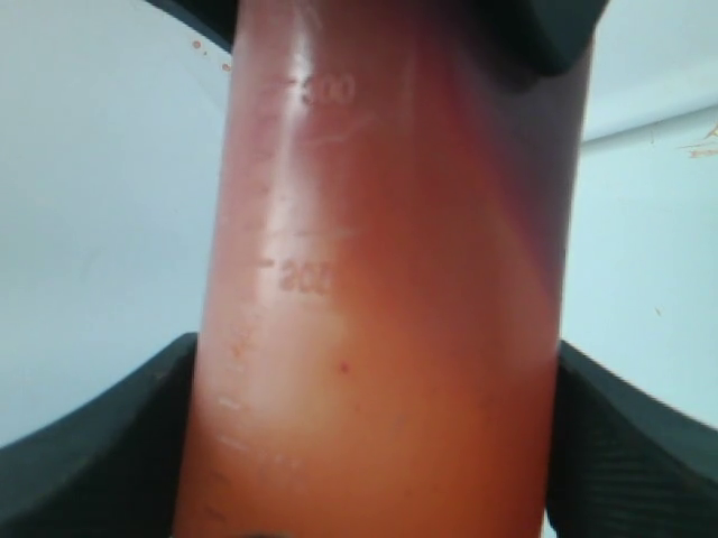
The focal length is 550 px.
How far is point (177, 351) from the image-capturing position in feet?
0.337

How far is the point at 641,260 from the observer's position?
1.059ft

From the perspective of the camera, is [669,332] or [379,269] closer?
[379,269]

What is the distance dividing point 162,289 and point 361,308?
395 millimetres

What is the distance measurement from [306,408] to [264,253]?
23mm

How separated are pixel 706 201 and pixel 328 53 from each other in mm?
264

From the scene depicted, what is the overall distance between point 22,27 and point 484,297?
41.9 cm

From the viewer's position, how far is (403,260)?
78 mm

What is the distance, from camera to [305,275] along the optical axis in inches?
3.12

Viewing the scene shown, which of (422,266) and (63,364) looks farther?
(63,364)

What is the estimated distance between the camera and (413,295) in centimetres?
7.8

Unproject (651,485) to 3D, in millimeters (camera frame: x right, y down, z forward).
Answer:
(39, 32, 73)

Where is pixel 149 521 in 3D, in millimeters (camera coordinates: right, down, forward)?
(-32, 43, 86)

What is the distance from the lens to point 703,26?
0.241 meters

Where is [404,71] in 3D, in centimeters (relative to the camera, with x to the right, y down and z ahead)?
(0.7, -2.4, 7.7)

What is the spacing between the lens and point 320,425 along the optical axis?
7.8cm

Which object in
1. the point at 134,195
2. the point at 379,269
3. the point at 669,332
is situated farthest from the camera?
the point at 134,195

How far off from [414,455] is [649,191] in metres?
0.272

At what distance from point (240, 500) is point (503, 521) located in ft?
0.131

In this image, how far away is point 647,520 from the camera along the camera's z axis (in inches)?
2.90

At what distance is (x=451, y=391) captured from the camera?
3.13 inches

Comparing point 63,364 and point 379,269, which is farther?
point 63,364

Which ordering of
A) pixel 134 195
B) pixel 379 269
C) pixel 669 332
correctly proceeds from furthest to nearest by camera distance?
pixel 134 195, pixel 669 332, pixel 379 269
